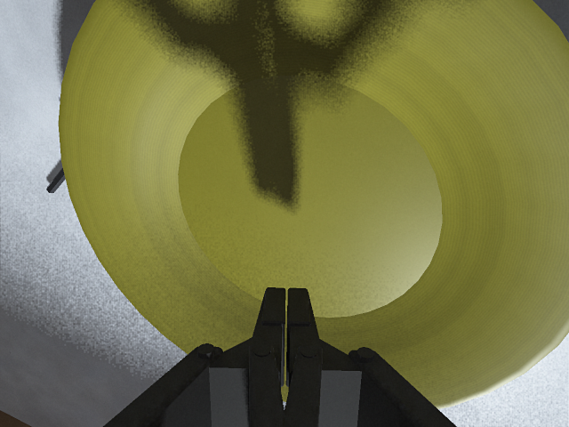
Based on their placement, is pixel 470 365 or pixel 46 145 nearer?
pixel 470 365

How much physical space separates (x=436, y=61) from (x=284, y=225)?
0.085 metres

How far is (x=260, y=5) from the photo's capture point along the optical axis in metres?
0.110

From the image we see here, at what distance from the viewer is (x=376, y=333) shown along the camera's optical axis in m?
0.168

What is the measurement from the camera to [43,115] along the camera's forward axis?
17.8 cm

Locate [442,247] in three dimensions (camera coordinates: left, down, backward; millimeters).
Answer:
(-60, 13, -140)

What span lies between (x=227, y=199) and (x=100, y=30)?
77 millimetres

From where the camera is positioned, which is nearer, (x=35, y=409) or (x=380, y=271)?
(x=380, y=271)

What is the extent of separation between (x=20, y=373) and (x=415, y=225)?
0.393m

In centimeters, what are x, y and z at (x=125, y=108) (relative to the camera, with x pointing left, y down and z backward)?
(6.2, -4.1, -14.3)

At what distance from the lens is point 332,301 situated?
0.563 feet

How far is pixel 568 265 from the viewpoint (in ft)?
0.363

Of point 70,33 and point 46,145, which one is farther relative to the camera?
point 46,145

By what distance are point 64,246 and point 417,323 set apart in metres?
0.205

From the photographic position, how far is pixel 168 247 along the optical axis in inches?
7.15

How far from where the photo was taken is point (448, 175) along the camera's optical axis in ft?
0.410

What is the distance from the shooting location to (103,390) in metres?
0.308
